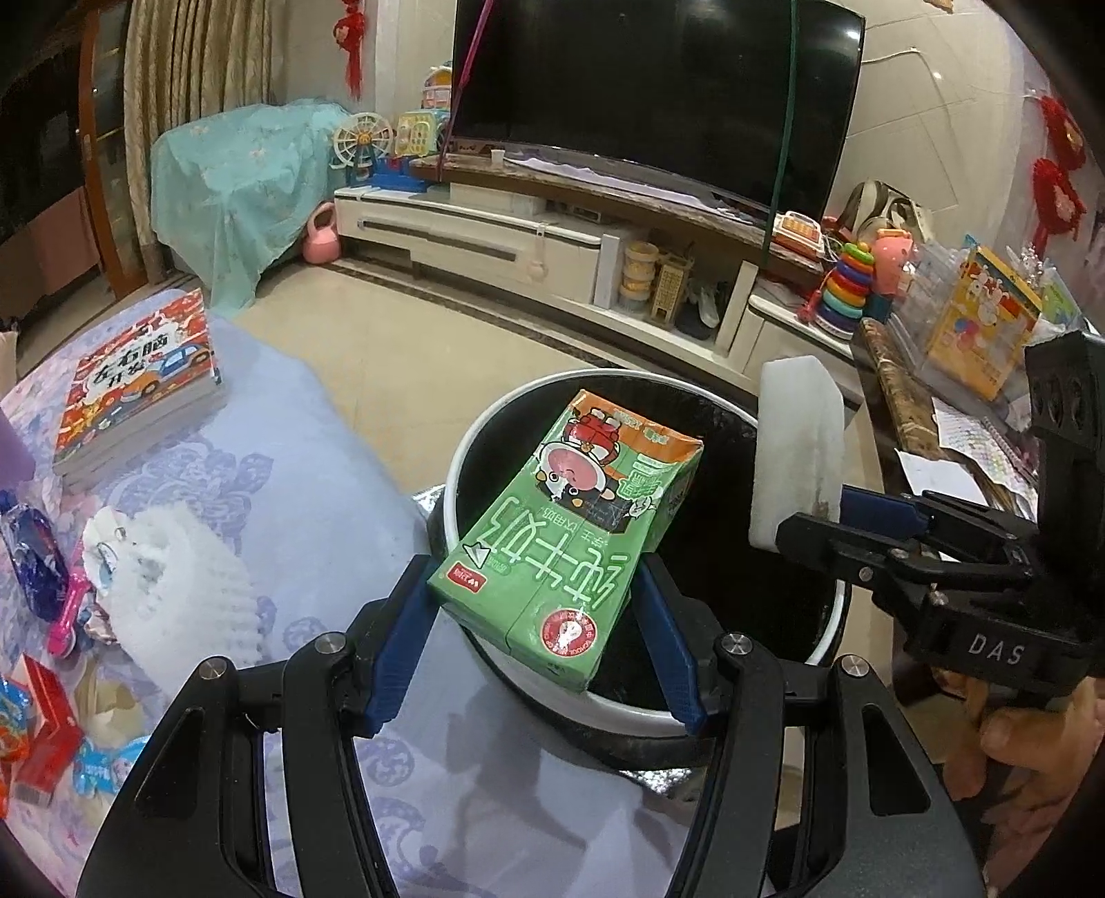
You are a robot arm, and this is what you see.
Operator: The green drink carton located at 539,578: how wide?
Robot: about 1.6 inches
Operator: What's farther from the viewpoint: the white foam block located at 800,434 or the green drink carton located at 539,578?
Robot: the white foam block
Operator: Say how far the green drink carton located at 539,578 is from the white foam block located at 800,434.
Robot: about 4.6 inches
